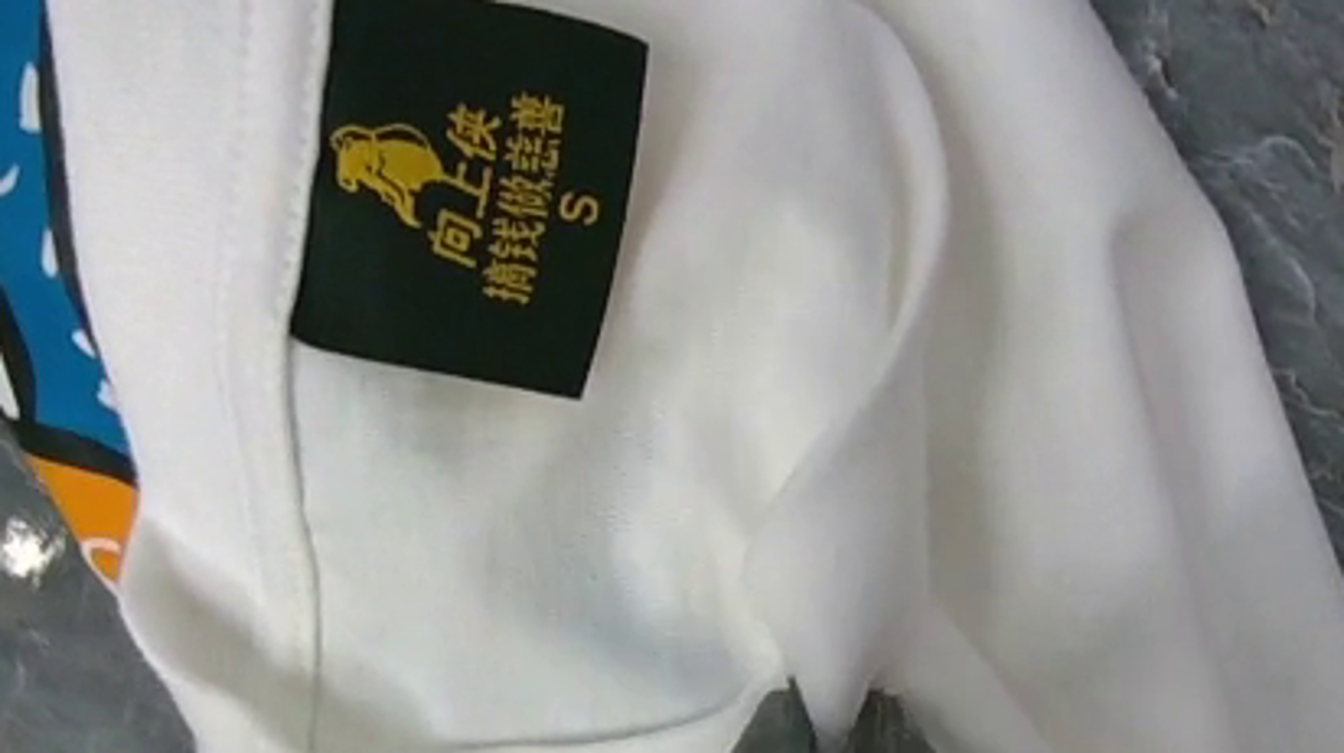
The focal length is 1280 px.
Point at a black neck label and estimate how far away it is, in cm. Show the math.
Location: (481, 118)
Edge pixels: (437, 368), (498, 5)
Apparent size = √((498 - 437)² + (368 - 5)²) = 368 px
Physical size ≈ 3.8 cm
Depth = focal length · physical size / apparent size = 1280 · 3.8 / 368 = 13.2 cm
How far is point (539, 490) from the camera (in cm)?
14.3
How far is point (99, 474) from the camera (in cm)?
16.2
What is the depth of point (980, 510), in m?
0.153
